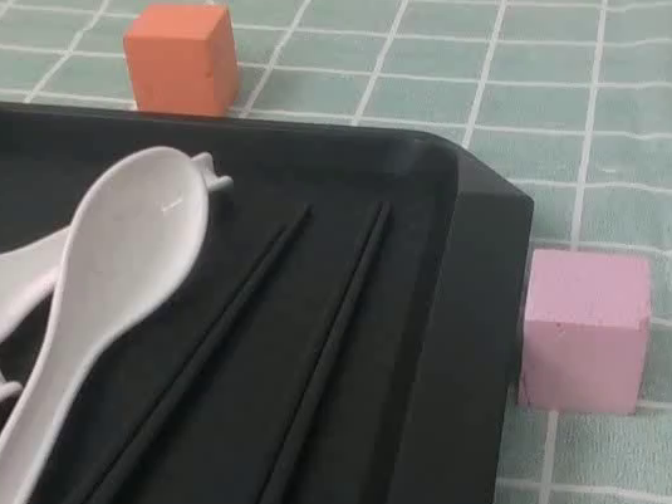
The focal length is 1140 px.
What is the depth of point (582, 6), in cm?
53.5
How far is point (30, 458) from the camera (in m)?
0.314
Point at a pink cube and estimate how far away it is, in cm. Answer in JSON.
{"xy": [583, 328], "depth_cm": 31.7}
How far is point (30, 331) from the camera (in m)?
0.364
